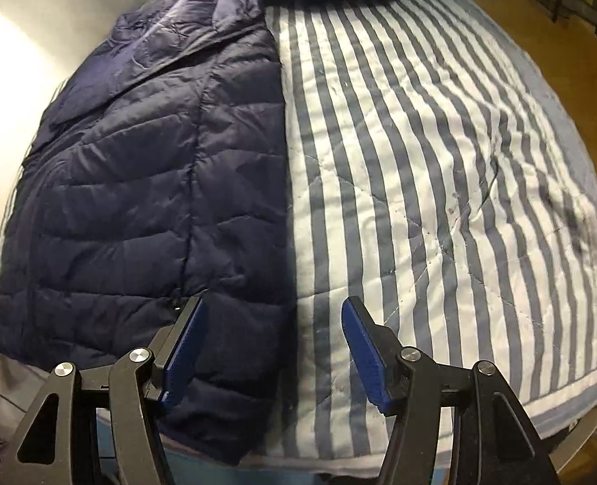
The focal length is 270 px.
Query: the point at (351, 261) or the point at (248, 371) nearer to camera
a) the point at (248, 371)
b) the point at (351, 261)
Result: a)
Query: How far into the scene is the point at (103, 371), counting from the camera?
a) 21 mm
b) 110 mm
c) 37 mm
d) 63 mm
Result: d)
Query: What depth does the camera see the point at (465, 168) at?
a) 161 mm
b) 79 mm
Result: a)
